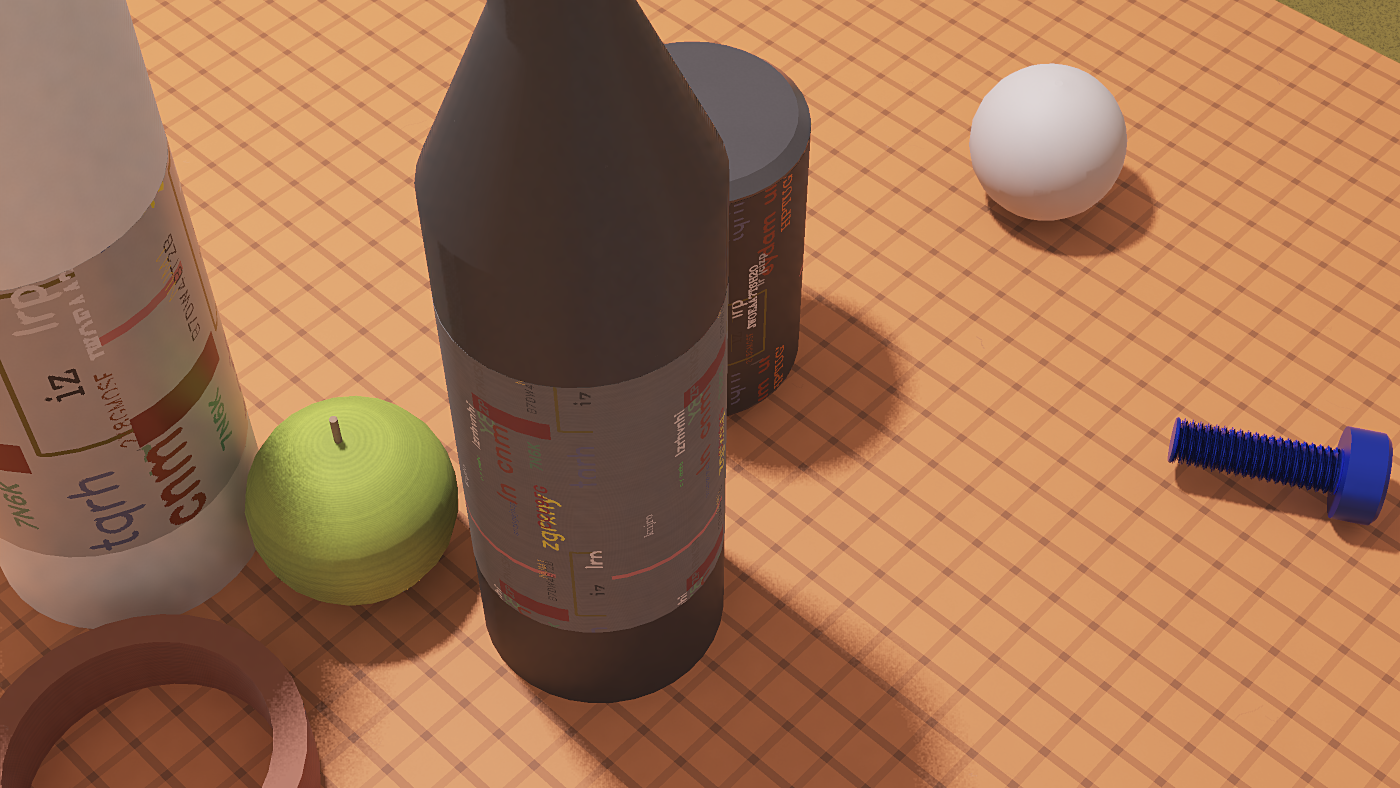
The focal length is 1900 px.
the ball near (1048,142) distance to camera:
67 cm
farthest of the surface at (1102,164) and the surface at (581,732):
The surface at (1102,164)
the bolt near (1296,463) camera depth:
61 cm
